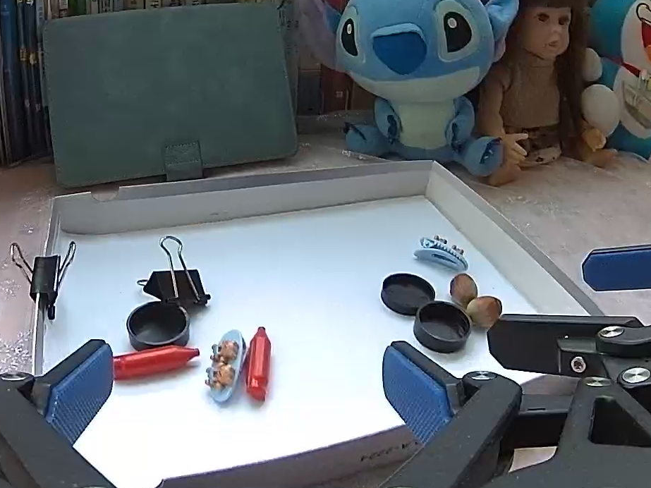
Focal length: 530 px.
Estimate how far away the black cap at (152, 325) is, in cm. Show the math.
True span ≈ 3.4 cm
Edges: (127, 328), (189, 321)
Span in pixels = √((189 − 127)² + (328 − 321)²) = 62 px
Distance from the camera = focal length × true span / span in pixels = 530 × 3.4 / 62 = 29.1 cm
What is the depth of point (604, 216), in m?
0.417
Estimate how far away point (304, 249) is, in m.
0.358
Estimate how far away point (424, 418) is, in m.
0.110
